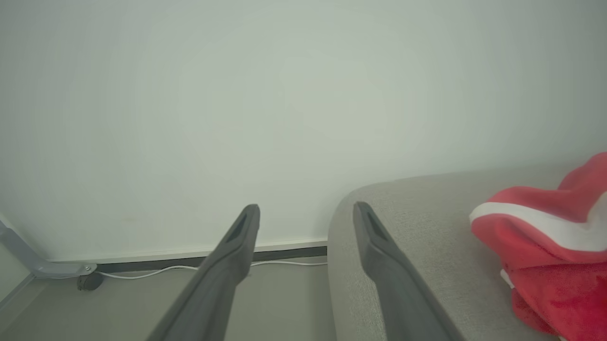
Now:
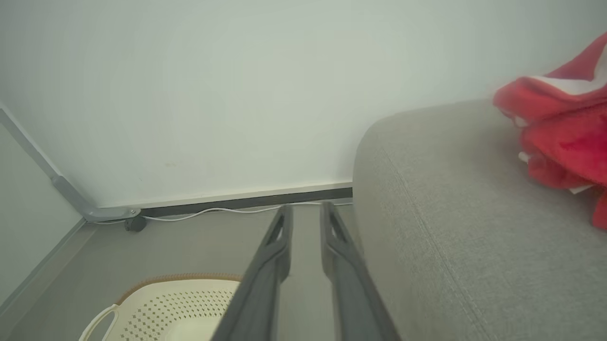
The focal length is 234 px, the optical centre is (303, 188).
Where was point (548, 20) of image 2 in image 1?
[522, 93]
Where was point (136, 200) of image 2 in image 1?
[91, 254]
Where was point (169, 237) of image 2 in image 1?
[125, 299]
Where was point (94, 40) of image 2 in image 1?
[52, 93]
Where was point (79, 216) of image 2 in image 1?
[27, 271]
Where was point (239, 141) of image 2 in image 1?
[207, 198]
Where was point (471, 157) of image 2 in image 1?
[448, 268]
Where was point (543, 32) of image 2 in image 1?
[516, 104]
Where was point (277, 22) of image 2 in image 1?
[249, 87]
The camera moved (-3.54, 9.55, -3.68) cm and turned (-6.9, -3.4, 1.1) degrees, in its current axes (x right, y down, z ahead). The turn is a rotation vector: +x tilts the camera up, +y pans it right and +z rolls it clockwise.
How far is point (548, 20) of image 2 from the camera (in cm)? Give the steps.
Same point in image 1: (522, 93)
Lens distortion: too large to triangulate
Estimated depth ≈ 48.3 cm
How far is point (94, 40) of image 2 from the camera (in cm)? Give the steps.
Same point in image 1: (52, 93)
Lens distortion: too large to triangulate
Estimated depth ≈ 53.4 cm
